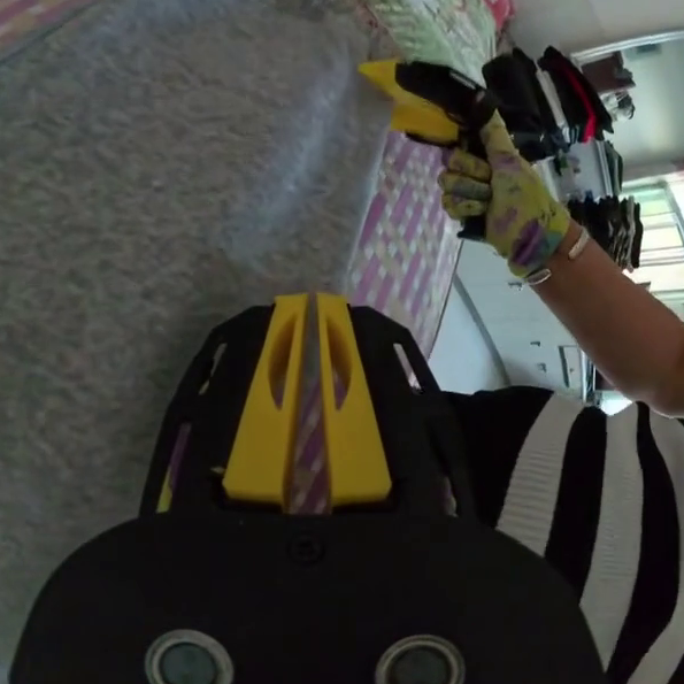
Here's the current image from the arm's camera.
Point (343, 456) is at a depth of 7.2 cm.
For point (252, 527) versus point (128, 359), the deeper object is point (128, 359).
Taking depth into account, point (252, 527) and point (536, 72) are 186.2 cm apart.
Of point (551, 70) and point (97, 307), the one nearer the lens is point (97, 307).
